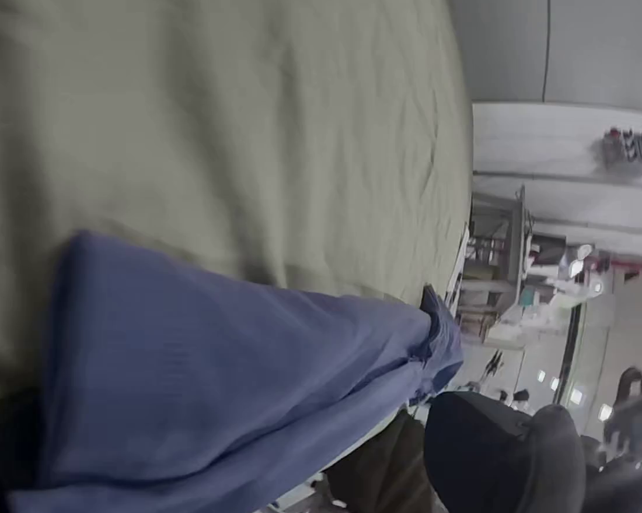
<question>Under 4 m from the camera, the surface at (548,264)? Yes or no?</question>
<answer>Yes</answer>
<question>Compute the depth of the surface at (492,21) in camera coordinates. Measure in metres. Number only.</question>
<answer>1.169</answer>
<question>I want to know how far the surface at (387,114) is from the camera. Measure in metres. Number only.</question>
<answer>0.232</answer>
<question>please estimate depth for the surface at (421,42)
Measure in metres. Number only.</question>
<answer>0.322</answer>
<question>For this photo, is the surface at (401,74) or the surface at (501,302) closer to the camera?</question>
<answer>surface at (401,74)</answer>
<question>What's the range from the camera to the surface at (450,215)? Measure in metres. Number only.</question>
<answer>0.605</answer>
